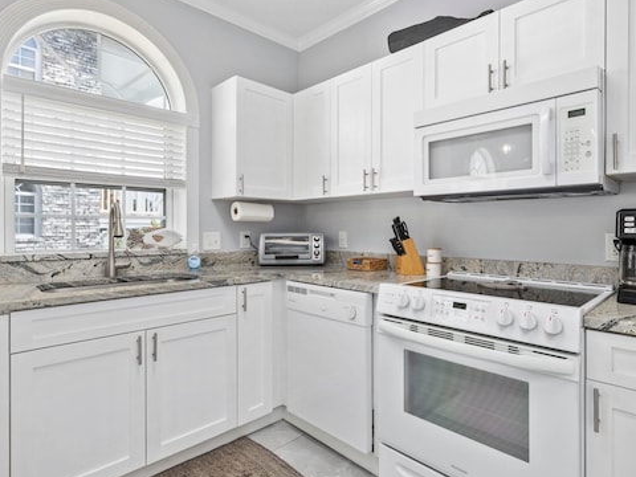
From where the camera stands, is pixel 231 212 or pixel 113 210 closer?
pixel 113 210

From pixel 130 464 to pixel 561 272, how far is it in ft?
7.13

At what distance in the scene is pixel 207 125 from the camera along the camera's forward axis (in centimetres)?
271

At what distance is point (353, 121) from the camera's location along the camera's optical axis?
7.79 feet

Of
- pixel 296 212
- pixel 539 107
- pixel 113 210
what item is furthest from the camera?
pixel 296 212

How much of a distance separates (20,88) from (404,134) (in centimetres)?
201

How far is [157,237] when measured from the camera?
239cm

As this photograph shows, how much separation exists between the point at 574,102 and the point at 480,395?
3.78 ft

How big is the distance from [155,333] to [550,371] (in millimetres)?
1639

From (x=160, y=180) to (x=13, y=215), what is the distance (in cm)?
77

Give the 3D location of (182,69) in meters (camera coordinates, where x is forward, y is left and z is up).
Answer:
(2.57, 0.88, 1.11)

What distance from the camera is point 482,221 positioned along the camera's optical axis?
6.85ft

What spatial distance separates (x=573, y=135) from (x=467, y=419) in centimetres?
115

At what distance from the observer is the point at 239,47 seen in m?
2.86

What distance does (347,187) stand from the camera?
7.98ft

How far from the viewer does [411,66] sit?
6.65 feet

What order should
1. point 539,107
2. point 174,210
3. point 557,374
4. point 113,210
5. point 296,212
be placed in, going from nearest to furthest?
point 557,374
point 539,107
point 113,210
point 174,210
point 296,212

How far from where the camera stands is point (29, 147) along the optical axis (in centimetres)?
213

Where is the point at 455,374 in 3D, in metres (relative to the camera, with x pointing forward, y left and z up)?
(1.49, -0.54, -0.53)

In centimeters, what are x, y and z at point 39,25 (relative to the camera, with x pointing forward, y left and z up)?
(220, 153, 117)

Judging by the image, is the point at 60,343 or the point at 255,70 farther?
the point at 255,70

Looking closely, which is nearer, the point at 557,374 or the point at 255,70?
the point at 557,374

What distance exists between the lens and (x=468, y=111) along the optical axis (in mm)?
1680
